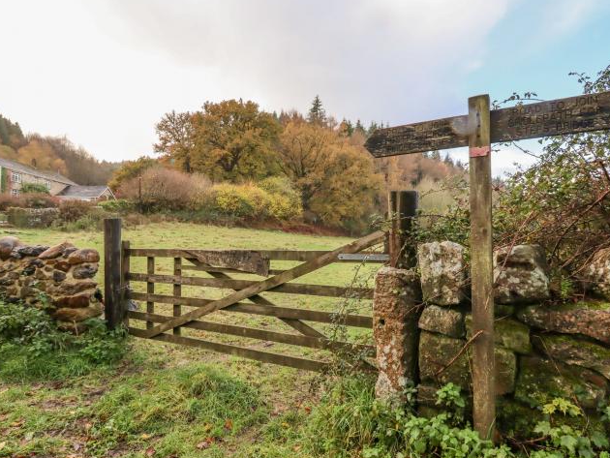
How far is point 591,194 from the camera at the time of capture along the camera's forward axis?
2.60 metres

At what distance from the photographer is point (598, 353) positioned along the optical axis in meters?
2.20

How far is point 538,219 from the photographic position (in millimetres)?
2775

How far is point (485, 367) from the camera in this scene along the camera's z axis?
7.59ft

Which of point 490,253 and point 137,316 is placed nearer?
point 490,253

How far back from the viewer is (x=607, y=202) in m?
2.58

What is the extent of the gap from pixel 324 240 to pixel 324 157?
10864 millimetres

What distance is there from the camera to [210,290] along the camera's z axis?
8807 millimetres

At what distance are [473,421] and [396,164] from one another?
40065 millimetres

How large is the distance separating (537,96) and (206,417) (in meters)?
3.76

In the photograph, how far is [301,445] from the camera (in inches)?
111

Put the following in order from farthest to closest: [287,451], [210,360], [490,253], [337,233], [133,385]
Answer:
[337,233]
[210,360]
[133,385]
[287,451]
[490,253]

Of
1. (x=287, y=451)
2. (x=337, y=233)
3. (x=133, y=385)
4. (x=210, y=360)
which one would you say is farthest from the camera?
(x=337, y=233)

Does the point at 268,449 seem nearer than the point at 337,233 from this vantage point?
Yes

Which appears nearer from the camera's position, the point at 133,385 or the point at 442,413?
the point at 442,413

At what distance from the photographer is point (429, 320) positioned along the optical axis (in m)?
2.61

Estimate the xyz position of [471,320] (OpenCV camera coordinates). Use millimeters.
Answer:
(1172, 640, 2469)

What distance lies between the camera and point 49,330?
15.7ft

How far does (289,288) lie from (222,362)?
174cm

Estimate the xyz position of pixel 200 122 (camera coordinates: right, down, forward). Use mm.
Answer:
(-10104, -10384, 34522)

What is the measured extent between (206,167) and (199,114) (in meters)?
5.69

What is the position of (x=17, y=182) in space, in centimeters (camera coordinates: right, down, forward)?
(-3345, -544, 4183)

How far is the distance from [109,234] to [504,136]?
4849mm
